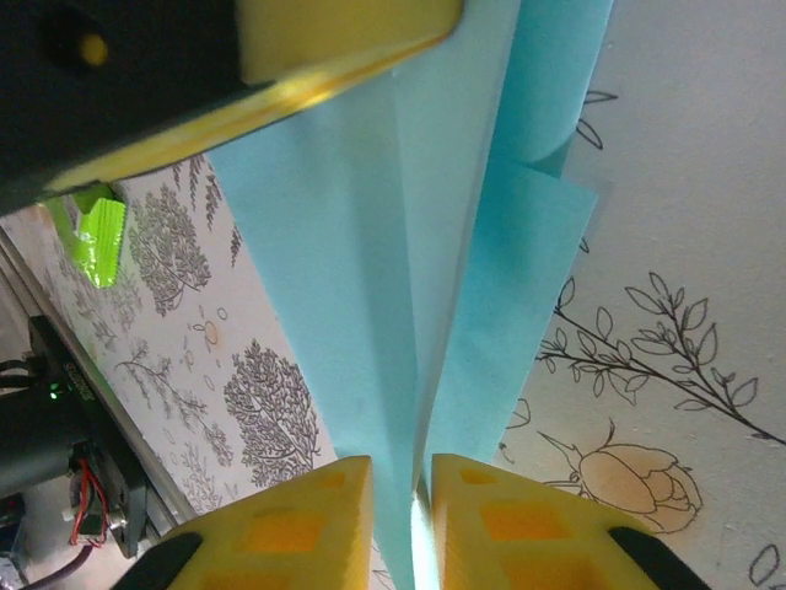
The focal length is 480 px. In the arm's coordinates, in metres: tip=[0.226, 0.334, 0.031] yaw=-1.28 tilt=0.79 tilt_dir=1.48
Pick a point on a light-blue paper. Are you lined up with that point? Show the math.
Light-blue paper: pixel (413, 304)
Where the gripper would land, going straight down: (445, 451)
Gap right in the picture ≈ -0.005 m
Gap up in the picture ≈ 0.033 m
Picture right, in the arm's axes = (cos(yaw), sin(yaw)) = (cos(-1.28), sin(-1.28)) = (0.287, -0.958)
Picture up, in the arm's axes = (-sin(yaw), cos(yaw)) = (0.958, 0.287)
Move = gap right * picture right + gap up * picture up = -0.005 * (0.287, -0.958) + 0.033 * (0.958, 0.287) = (0.030, 0.014) m
New position = tip + move = (0.226, 0.334) + (0.030, 0.014) = (0.256, 0.348) m
Distance to move = sqrt(0.030^2 + 0.014^2) = 0.033 m
Lined up (within 0.02 m)? 0.033 >= 0.02, so no
